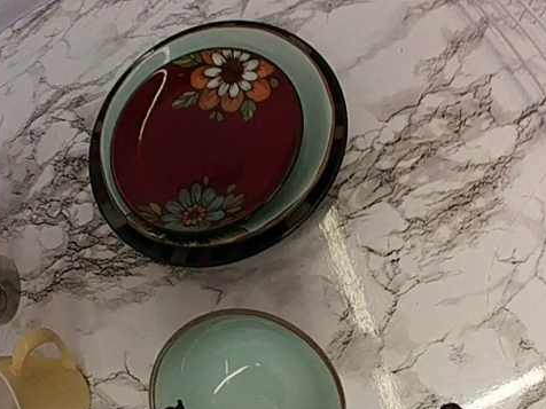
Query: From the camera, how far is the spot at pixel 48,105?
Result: 14.9 in
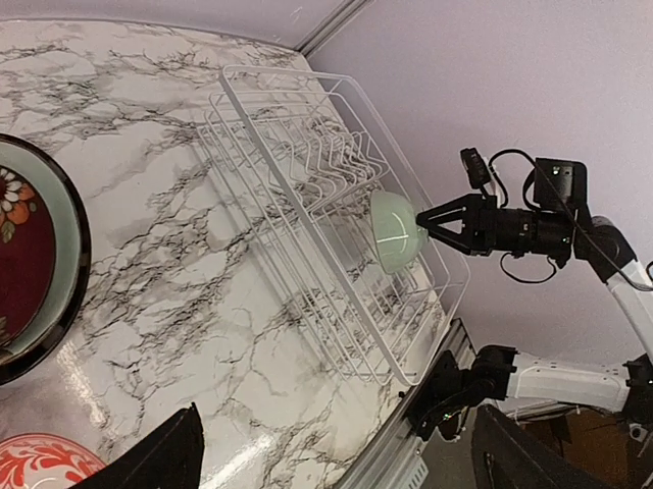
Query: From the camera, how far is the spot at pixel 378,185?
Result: 27.4 in
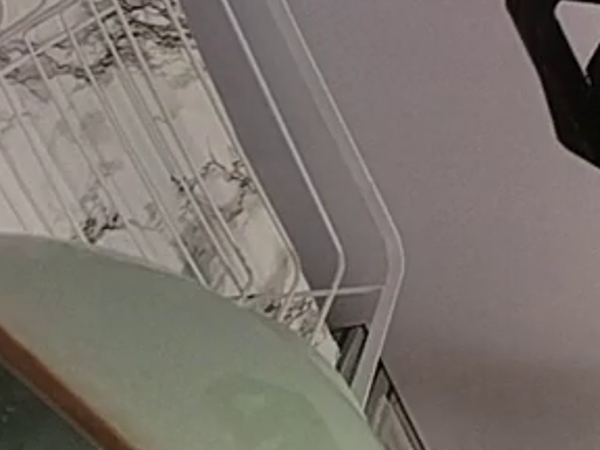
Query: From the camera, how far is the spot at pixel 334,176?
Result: 21.8 in
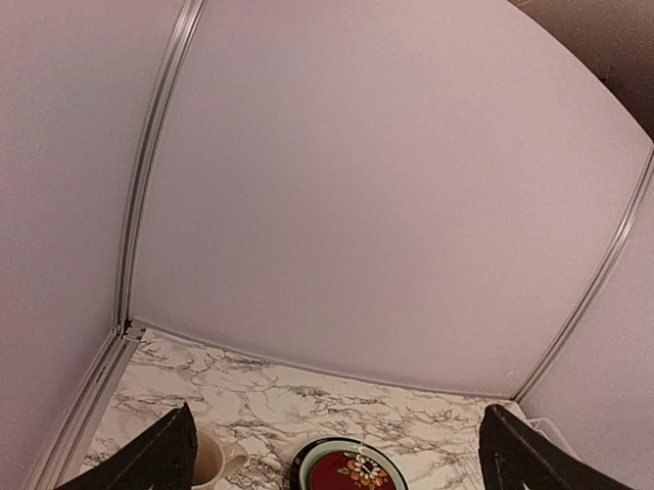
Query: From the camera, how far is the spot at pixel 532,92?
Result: 24.3 in
